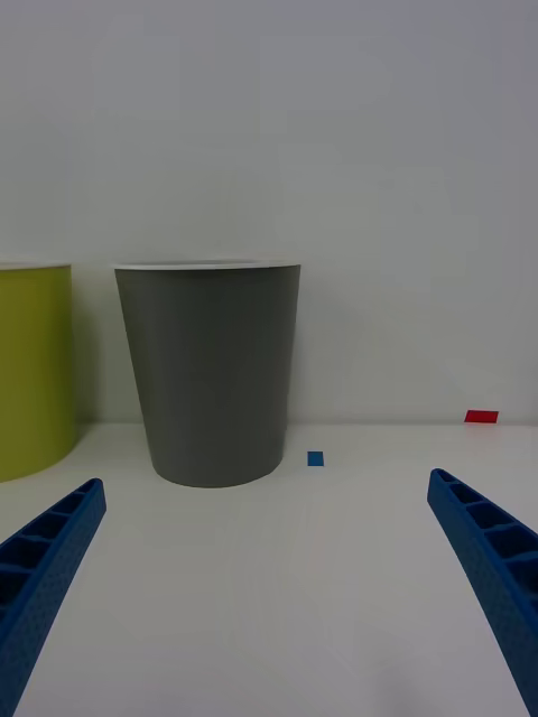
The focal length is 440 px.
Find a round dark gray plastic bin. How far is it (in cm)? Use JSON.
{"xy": [212, 364], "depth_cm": 41.1}
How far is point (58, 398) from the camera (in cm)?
50.1
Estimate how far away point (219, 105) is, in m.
0.511
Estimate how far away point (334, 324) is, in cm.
58.6
